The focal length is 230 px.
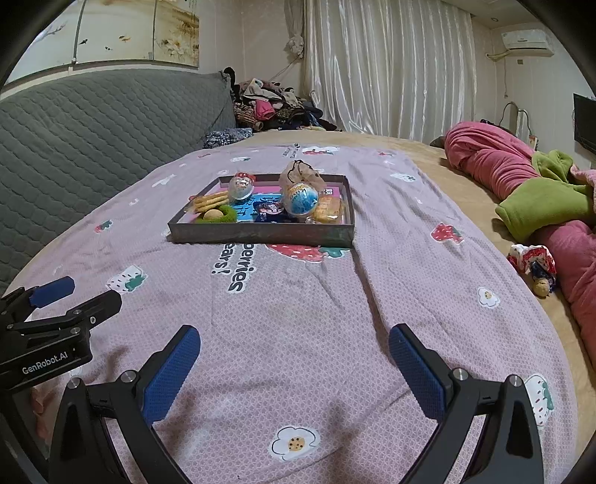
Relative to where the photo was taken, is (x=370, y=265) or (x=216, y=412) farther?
(x=370, y=265)

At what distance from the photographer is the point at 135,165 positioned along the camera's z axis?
0.709m

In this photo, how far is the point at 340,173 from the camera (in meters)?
0.550

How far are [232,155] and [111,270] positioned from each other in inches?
26.47

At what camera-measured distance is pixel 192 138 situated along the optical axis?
1062 mm

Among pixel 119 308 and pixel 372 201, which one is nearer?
pixel 119 308

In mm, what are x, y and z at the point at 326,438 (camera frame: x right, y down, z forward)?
(21, 123, 121)

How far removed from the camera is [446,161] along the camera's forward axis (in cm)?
86.2

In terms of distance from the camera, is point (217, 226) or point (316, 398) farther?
point (217, 226)

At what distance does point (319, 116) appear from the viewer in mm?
1947

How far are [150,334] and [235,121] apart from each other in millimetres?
1863

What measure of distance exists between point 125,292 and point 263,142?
3.583 feet

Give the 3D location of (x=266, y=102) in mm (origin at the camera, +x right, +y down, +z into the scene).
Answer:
(-250, -1327, 1584)

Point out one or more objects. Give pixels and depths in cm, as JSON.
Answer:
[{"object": "blue egg toy", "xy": [300, 199], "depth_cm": 32.3}]

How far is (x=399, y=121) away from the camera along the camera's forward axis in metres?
2.101

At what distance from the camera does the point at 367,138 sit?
1.236 m

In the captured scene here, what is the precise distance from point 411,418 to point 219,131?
159.6cm

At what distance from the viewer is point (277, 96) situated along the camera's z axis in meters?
1.657
